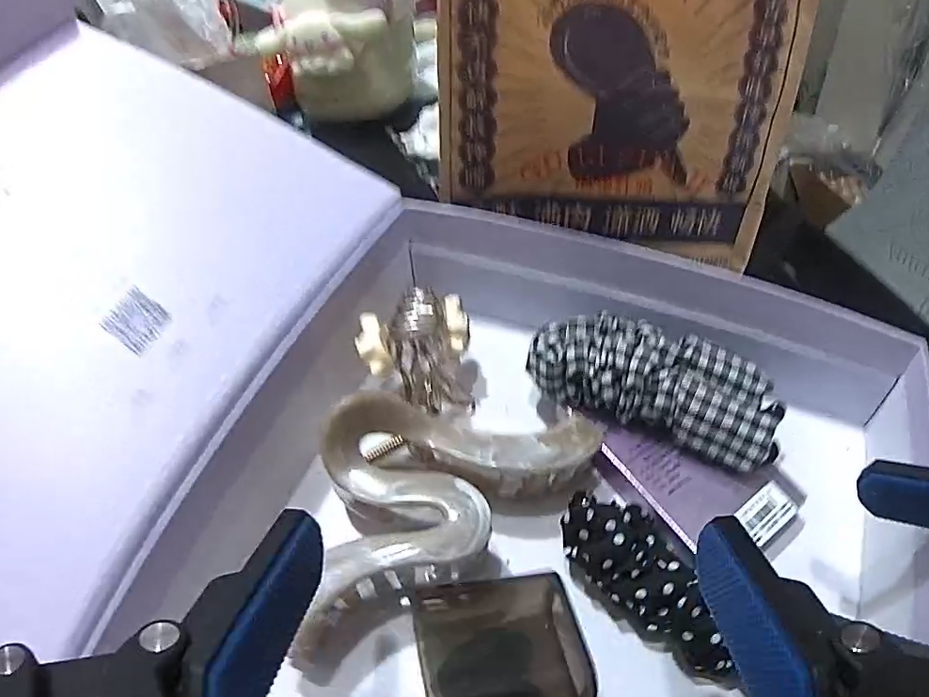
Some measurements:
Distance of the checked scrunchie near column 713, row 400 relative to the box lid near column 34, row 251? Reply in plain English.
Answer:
Roughly 25 cm in a straight line.
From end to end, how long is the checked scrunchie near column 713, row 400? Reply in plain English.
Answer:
Estimated 9 cm.
